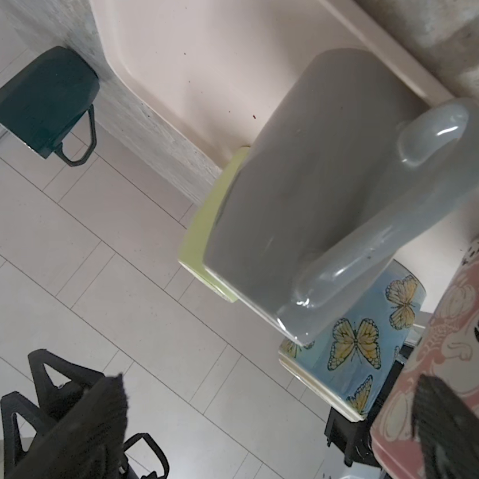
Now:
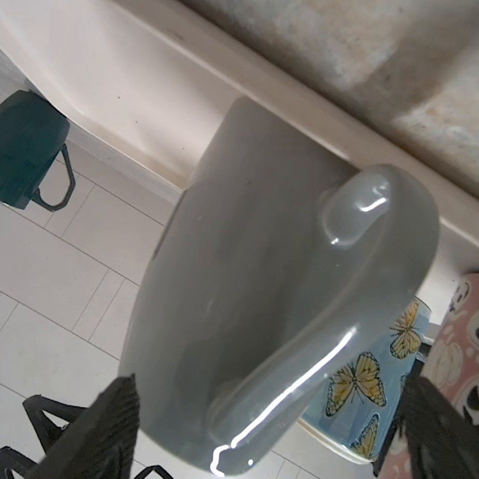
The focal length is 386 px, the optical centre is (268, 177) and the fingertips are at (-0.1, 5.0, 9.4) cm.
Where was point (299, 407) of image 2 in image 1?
[371, 277]
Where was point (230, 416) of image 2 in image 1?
[314, 278]
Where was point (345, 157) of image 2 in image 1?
[423, 95]
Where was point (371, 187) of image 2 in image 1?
[449, 116]
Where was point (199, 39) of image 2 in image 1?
out of view
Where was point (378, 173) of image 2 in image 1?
[457, 104]
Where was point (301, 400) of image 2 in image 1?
[377, 266]
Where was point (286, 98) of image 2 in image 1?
[385, 43]
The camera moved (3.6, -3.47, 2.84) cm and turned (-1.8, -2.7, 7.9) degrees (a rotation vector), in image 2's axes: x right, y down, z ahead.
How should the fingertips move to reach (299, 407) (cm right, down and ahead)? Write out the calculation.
In image 1: (371, 277)
Lens distortion: small
Without the rotation = (371, 277) rotated by (1.8, 2.7, -7.9) degrees = (402, 249)
Parallax in y = 249 - 407 = -158 px
Pixels from centre = 249 - 177 = 72 px
Depth = (focal length × move down - pixels from centre × move ahead) / parallax = (386 × (-3.47) - 72 × 2.84) / (-158) = (-1339.42 - 204.48) / (-158) = -1543.9 / (-158) = 9.8 cm
Right of the camera ≈ 0.8 cm
Down from the camera ≈ 5.4 cm
From the fingertips = (right, down, depth) - fingertips = (0.8, 5.4, 9.8) - (-0.1, 5.0, 9.4) = (0.9, 0.4, 0.4) cm
Would closing now pinch that exact spot? yes
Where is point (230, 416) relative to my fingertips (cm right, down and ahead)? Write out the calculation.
In image 1: (314, 278)
Lens distortion: small
Without the rotation = (314, 278) rotated by (1.8, 2.7, -7.9) degrees = (345, 257)
Parallax in y = 257 - 416 = -159 px
Pixels from centre = 257 - 177 = 80 px
Depth = (focal length × move down - pixels from centre × move ahead) / parallax = (386 × (-3.47) - 80 × 2.84) / (-159) = (-1339.42 - 227.2) / (-159) = -1566.62 / (-159) = 9.9 cm
Right of the camera ≈ -0.9 cm
Down from the camera ≈ 5.7 cm
From the fingertips = (right, down, depth) - fingertips = (-0.9, 5.7, 9.9) - (-0.1, 5.0, 9.4) = (-0.8, 0.7, 0.5) cm
Would closing now pinch that exact spot? yes
